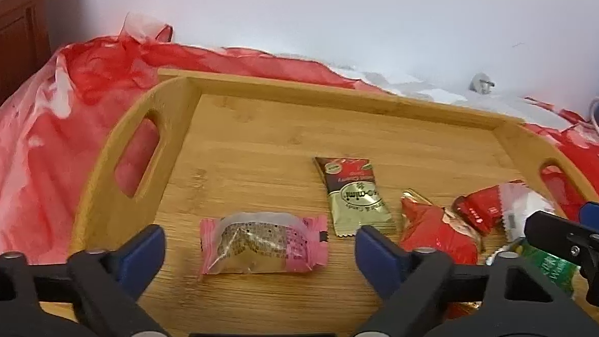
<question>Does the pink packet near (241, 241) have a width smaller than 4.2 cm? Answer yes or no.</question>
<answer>yes</answer>
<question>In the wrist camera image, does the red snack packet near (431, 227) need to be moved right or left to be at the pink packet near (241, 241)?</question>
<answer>left</answer>
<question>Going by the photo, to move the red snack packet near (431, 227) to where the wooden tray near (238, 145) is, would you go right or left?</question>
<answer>left</answer>
